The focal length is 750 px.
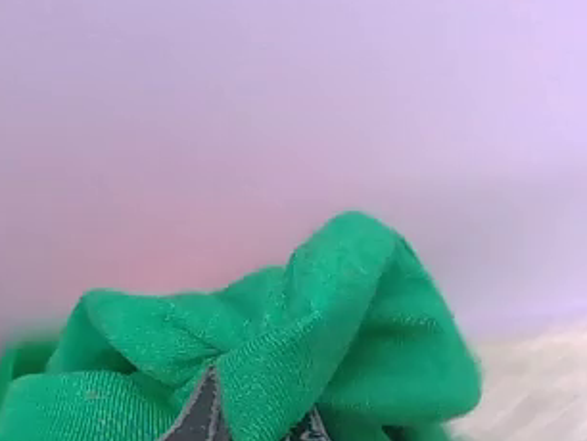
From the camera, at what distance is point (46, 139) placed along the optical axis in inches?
14.11

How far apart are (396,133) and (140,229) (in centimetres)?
15.3

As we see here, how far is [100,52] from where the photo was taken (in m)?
0.32

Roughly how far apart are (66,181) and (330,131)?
0.14 m

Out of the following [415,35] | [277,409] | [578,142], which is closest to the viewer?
[277,409]

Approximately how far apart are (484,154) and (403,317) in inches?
10.66

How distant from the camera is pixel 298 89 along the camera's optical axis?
0.34m

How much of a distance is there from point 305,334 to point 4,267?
0.37 metres

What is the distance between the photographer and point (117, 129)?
357mm

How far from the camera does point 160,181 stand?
38.9cm

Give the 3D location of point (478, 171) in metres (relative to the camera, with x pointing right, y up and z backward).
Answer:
(0.098, 0.025, -0.402)

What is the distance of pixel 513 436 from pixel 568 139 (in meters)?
0.21

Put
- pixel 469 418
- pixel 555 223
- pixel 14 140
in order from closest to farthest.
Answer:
pixel 14 140 < pixel 555 223 < pixel 469 418

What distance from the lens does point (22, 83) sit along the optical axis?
1.080 feet

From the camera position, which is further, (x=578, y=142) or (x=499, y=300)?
(x=499, y=300)

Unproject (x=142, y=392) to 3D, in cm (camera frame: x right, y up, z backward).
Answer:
(-2.9, -3.3, -14.1)

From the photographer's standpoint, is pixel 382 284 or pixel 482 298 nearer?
pixel 382 284

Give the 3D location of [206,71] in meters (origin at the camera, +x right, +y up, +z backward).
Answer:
(-0.038, 0.063, -0.332)

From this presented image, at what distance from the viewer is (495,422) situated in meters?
0.50

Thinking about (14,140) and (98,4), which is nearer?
(98,4)

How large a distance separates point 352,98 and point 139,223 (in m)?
0.14

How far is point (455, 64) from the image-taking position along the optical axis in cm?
33.9

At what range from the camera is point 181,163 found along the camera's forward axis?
379 mm
